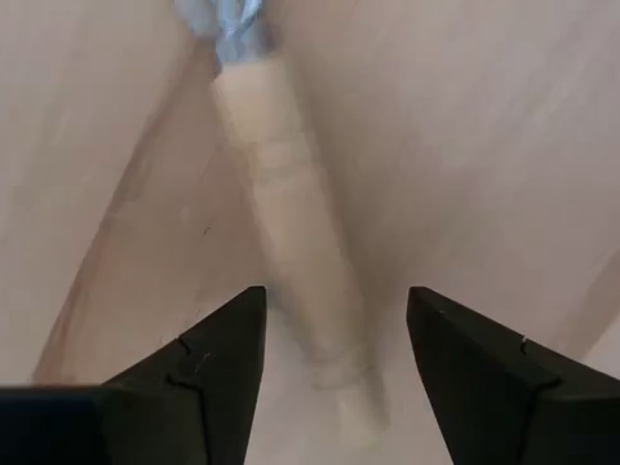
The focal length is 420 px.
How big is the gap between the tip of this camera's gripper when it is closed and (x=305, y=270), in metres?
0.019

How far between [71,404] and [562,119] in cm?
12.4

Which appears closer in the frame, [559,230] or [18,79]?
[18,79]

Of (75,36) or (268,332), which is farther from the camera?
(268,332)

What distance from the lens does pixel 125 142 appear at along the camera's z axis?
102mm

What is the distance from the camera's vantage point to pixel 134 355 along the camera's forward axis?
0.381ft

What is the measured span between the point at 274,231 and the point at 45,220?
0.060 m

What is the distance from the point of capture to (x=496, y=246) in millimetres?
118

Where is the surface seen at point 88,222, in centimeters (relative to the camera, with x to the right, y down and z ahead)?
(-5.7, -0.2, 10.6)

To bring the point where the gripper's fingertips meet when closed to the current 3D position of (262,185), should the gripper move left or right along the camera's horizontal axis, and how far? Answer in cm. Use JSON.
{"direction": "left", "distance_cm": 1.8}

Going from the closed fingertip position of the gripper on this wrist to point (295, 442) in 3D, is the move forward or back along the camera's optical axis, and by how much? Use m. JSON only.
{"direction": "forward", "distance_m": 0.019}

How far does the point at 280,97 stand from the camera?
3.64 inches

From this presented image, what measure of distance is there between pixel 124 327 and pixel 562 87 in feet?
0.437

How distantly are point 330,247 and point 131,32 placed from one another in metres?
0.068

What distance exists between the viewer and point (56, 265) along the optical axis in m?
0.108

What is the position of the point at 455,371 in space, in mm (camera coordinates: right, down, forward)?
(28, 27, 81)

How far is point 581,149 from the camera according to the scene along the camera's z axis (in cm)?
11.4

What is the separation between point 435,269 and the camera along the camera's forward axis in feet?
0.388

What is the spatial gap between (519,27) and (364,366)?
0.312 feet

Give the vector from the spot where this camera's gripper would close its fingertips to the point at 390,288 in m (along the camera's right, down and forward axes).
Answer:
(0.015, -0.004, 0.009)

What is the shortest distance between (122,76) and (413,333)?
3.67 inches

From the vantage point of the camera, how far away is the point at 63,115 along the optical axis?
9.9cm

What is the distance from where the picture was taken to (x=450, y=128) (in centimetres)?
10.9

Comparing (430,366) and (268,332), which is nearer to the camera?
(430,366)

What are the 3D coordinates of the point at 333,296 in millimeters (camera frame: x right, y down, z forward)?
(6, 15, 100)
